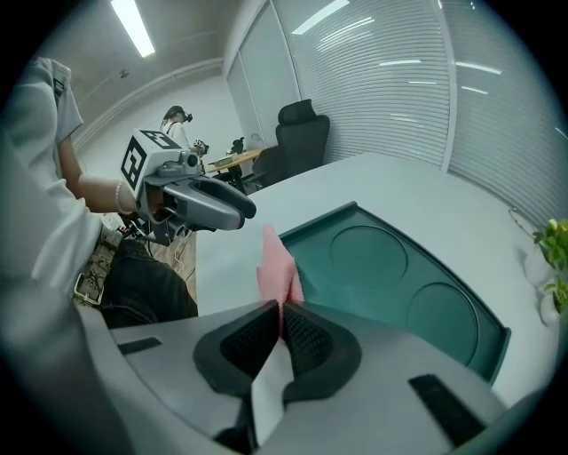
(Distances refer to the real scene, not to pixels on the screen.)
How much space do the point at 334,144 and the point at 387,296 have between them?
112.9cm

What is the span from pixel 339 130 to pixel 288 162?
50.6 centimetres

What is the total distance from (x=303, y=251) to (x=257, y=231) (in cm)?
18.4

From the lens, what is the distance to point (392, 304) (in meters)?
0.083

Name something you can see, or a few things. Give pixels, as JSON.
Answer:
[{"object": "small potted plant", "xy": [555, 250]}, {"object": "pink cloth", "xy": [277, 267]}]

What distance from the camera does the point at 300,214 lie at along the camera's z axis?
1.057ft

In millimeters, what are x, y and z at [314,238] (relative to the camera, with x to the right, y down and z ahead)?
(36, 9, 157)

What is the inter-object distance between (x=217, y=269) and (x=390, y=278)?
27.1 cm

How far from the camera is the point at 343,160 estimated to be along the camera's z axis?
0.612 metres

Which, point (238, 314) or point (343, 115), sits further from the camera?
point (343, 115)

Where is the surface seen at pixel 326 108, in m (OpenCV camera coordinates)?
(0.302, -0.890, 0.754)

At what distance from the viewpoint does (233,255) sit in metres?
0.264

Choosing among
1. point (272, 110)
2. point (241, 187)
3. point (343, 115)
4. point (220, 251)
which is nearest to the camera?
point (220, 251)

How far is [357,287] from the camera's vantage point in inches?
4.06

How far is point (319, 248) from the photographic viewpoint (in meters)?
0.145

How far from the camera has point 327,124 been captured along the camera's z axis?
790 millimetres

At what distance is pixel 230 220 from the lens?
135 mm

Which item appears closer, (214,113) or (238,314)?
(238,314)
